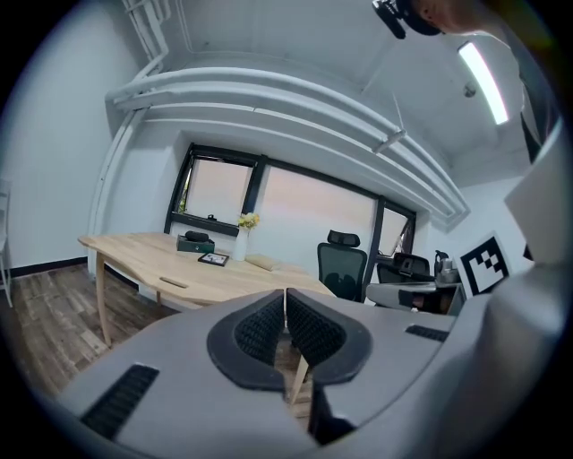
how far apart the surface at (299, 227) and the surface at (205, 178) 1.27m
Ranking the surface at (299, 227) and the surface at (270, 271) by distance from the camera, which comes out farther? The surface at (299, 227)
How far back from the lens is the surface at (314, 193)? 1.58m
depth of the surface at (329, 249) 1.24m
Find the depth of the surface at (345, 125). 0.96m
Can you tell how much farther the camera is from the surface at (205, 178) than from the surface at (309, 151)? 0.20m
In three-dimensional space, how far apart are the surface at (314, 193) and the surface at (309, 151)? 0.50m
